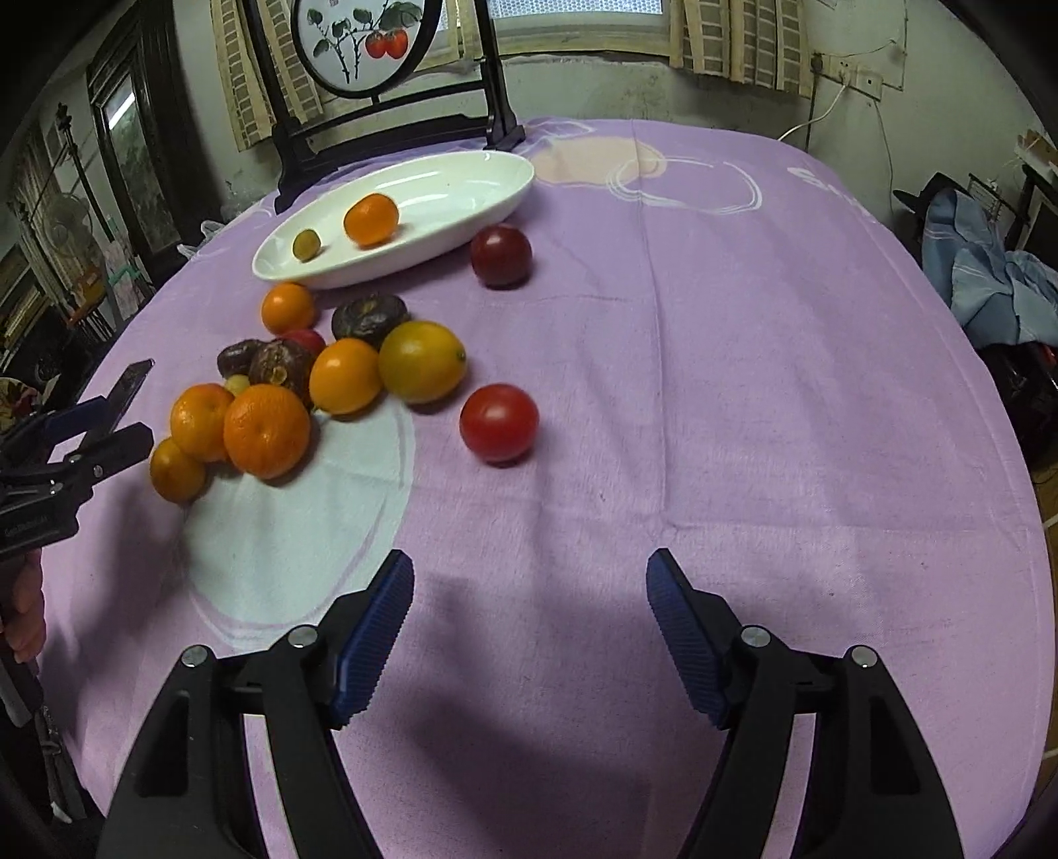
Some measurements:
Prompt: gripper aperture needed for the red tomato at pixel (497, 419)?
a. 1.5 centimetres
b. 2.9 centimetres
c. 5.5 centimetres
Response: b

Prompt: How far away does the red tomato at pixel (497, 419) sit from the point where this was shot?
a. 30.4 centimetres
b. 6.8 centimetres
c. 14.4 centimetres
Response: c

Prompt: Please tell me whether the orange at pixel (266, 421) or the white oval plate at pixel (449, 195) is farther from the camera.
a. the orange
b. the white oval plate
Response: b

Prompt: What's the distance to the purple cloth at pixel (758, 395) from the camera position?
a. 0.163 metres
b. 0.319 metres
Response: a

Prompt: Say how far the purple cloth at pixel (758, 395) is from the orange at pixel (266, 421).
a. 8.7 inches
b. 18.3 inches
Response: a

